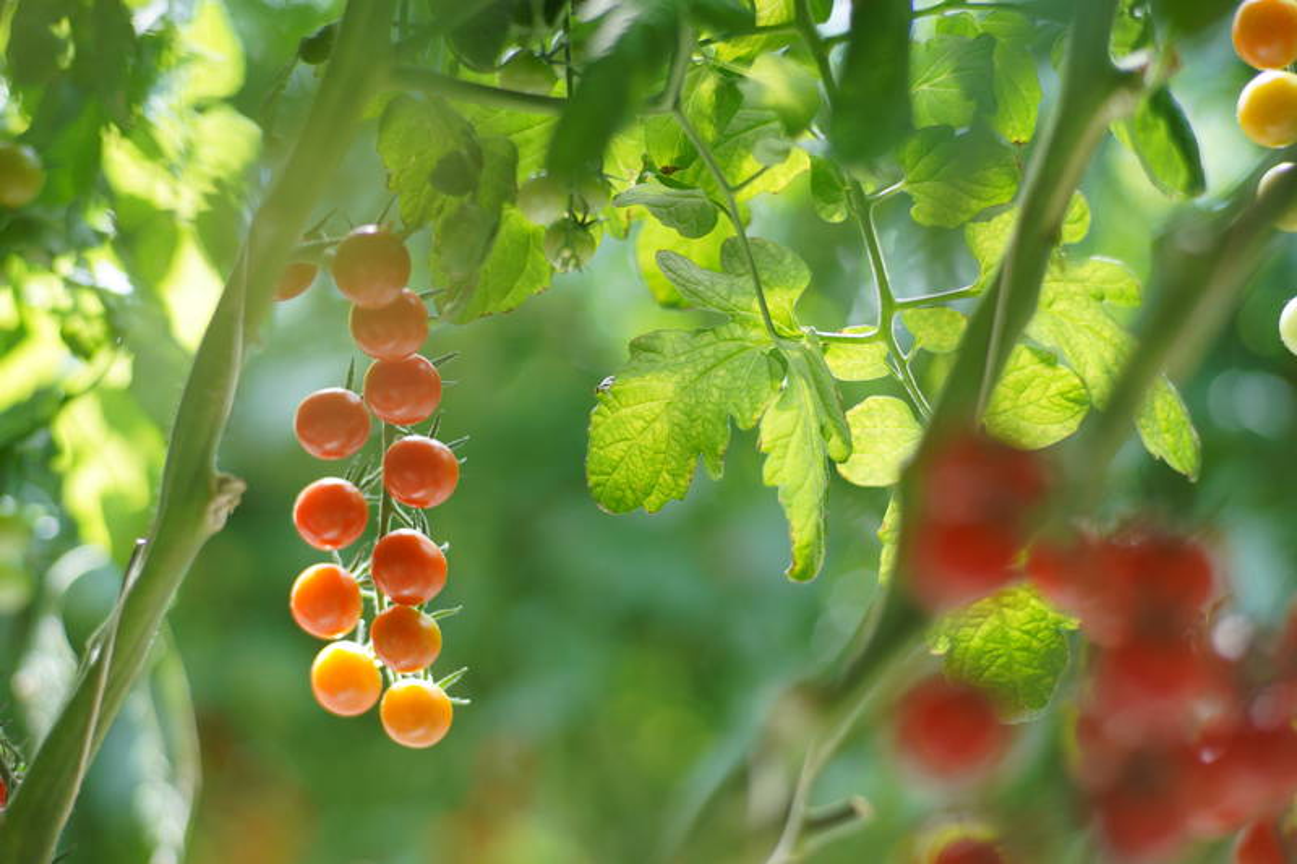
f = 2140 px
In the real world, the longest dimension of the green leaf near (803, 456) is about 75 millimeters.
Of the tomato near (949, 730) and the tomato cluster near (398, 493), the more remote from the camera is the tomato cluster.
From the image, the width of the tomato cluster near (398, 493) is estimated at 55 millimeters.
The real-world width of the tomato near (949, 730) is close to 25 millimeters.
